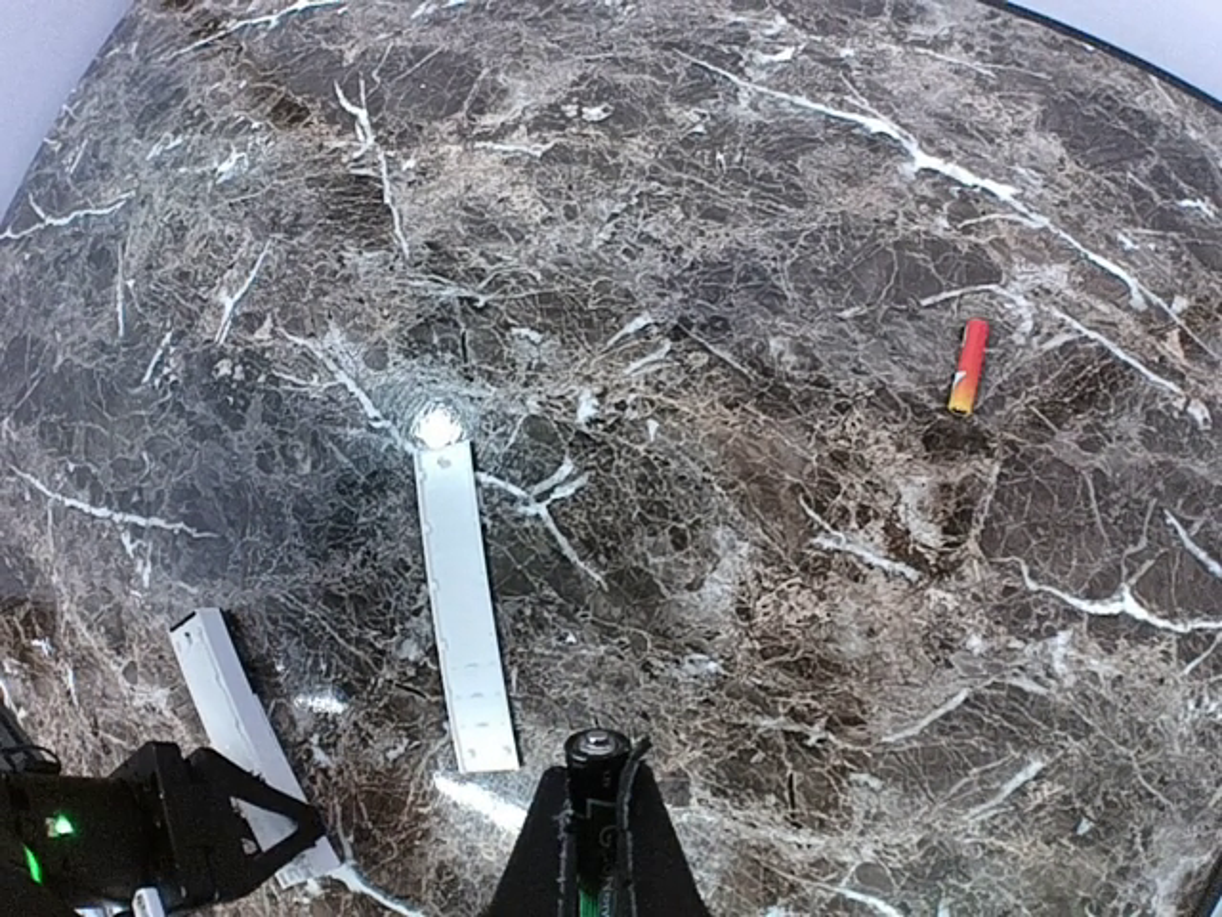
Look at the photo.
The longest visible dimension of the thin flat white cover strip at <464, 608> is 5.8 inches.
Looking through the camera, the thin flat white cover strip at <464, 608> is about 11.1 inches away.
Between the marble table at <766, 230> and the battery at <602, 755>, the one lying at greater depth is the marble table.
